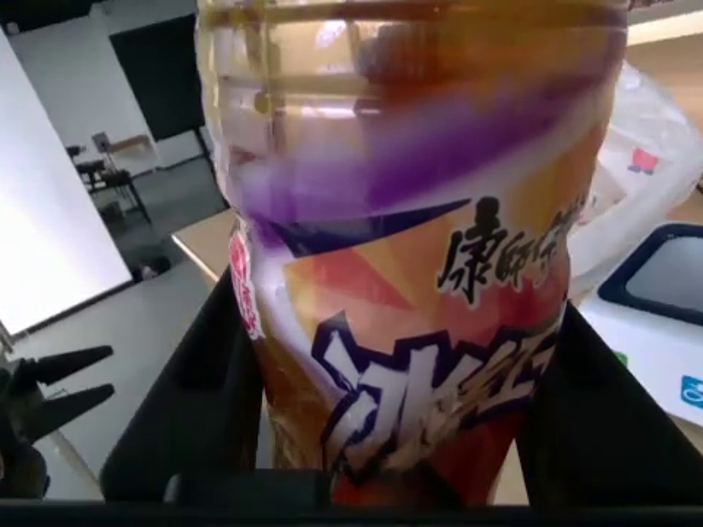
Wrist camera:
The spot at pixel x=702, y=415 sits 250 millimetres from the camera.
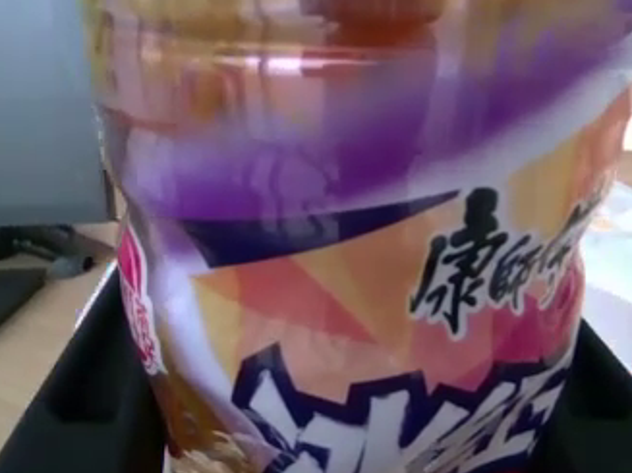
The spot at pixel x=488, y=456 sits 80 millimetres from the camera.
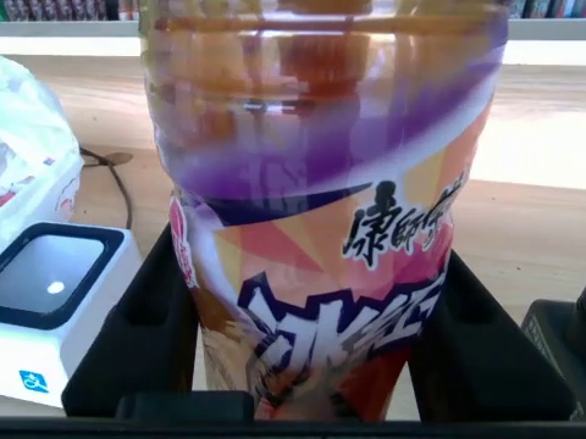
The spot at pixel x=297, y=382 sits 83 millimetres from the camera.
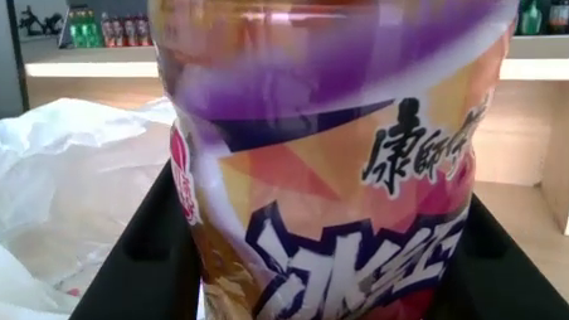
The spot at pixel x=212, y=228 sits 77 millimetres from the camera.
